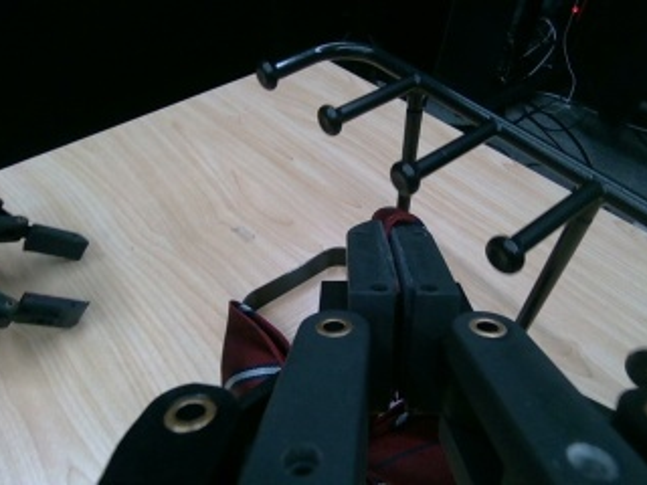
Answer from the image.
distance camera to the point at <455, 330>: 2.8 in
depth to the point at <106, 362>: 12.2 in
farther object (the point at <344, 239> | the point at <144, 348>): the point at <344, 239>
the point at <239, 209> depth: 16.1 in
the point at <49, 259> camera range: 14.6 in
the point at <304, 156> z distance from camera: 18.2 in
